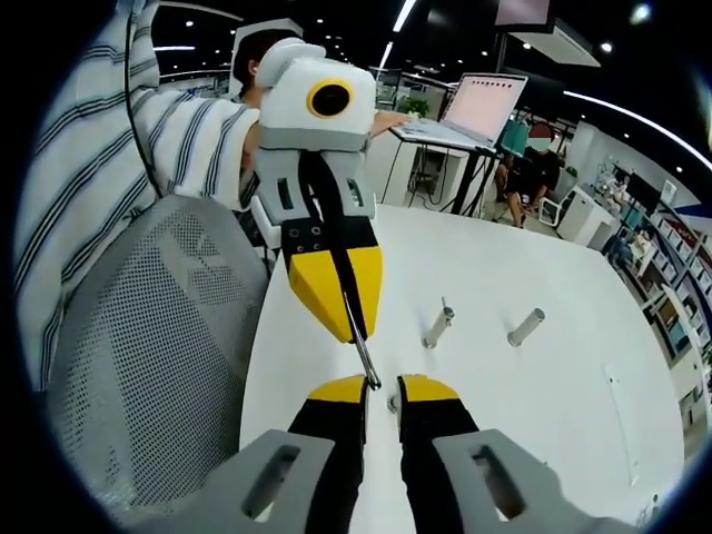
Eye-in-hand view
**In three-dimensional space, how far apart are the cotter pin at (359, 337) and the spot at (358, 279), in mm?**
29 millimetres.

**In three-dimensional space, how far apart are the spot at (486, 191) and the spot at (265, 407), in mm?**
2378 millimetres.

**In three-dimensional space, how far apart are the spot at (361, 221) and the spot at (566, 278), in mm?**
583 millimetres.

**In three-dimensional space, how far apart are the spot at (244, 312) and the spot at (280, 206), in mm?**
203 millimetres.

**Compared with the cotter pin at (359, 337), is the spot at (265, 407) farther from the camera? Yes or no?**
Yes.

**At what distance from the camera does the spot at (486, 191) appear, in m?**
2.007 metres.

